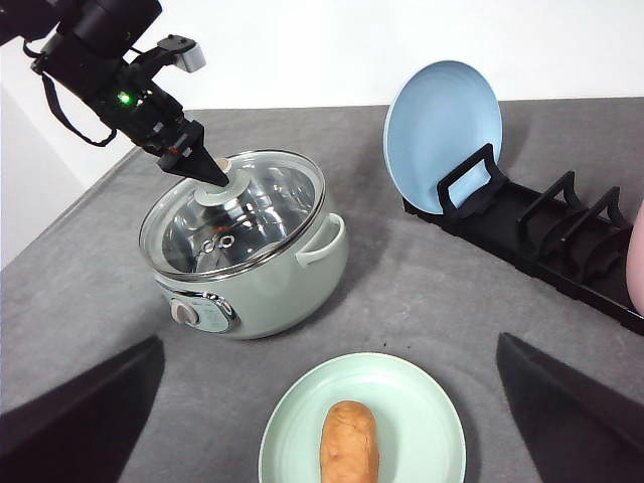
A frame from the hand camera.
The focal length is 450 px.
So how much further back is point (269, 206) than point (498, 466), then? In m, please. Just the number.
0.226
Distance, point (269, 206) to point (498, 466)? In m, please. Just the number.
0.416
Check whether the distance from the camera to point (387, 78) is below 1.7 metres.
yes
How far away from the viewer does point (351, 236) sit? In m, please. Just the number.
0.681
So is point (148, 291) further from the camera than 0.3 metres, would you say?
yes
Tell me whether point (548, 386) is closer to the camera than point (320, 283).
yes
